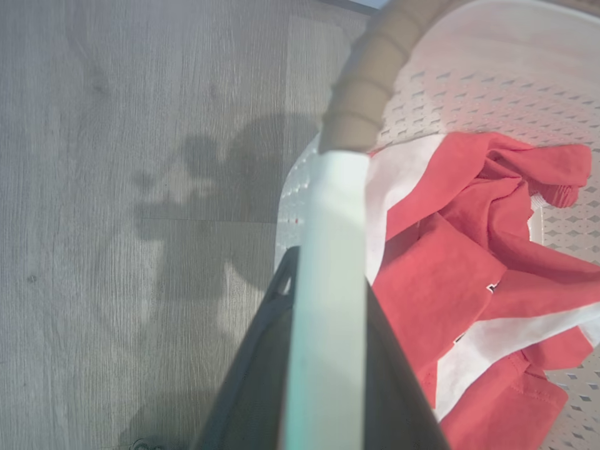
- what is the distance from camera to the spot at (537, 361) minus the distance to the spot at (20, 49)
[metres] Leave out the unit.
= -0.204
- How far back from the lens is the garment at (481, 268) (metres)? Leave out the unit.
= 0.159
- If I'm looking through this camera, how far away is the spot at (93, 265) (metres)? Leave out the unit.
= 0.408
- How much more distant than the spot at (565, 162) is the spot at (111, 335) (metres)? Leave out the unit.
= 0.223
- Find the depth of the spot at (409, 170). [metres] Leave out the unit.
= 0.172
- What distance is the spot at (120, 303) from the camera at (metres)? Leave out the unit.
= 0.414
